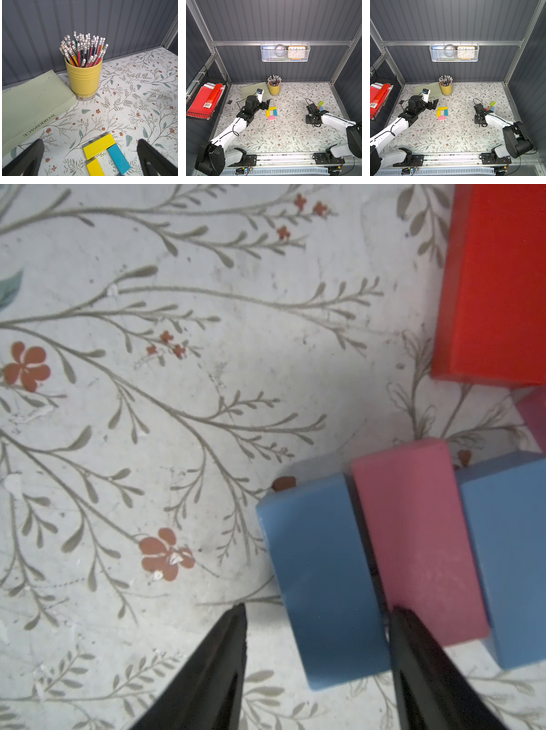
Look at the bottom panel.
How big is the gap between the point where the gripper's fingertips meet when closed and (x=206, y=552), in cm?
4.8

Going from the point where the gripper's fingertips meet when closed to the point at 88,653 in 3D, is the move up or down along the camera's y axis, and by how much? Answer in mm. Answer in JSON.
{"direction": "down", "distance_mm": 20}

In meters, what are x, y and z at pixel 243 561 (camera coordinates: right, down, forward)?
(-0.010, 0.035, 0.115)

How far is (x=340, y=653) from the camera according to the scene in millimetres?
97

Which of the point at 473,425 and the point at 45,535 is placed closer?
the point at 473,425

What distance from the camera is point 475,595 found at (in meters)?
0.09

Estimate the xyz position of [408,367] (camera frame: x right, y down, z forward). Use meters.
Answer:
(0.046, -0.028, 0.096)

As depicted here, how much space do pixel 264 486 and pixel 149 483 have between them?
0.04 metres

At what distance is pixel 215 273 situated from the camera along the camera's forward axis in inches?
4.08

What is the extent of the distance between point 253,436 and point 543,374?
0.09m

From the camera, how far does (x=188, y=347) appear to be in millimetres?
108

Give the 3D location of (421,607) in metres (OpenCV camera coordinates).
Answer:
(0.047, 0.044, 0.090)

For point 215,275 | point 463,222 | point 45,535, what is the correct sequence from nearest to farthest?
1. point 463,222
2. point 215,275
3. point 45,535

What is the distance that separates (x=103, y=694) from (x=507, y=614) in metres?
0.15

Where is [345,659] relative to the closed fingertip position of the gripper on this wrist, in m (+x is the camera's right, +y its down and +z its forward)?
(0.008, 0.012, 0.002)

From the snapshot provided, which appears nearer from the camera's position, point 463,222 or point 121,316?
point 463,222

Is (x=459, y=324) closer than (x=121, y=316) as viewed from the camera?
Yes

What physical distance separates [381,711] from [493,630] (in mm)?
54

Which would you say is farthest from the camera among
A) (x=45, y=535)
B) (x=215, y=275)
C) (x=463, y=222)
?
(x=45, y=535)

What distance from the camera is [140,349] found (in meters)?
0.11

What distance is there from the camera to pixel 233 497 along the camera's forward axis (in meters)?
0.11

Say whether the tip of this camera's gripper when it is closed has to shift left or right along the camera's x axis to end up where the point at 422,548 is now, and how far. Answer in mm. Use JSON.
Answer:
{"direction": "right", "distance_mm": 29}

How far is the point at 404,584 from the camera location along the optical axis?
0.09 m

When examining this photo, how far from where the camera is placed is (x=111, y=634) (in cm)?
12.7

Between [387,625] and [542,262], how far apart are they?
11.1 cm

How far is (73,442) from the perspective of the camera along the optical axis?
0.12m

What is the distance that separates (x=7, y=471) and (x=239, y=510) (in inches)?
3.26
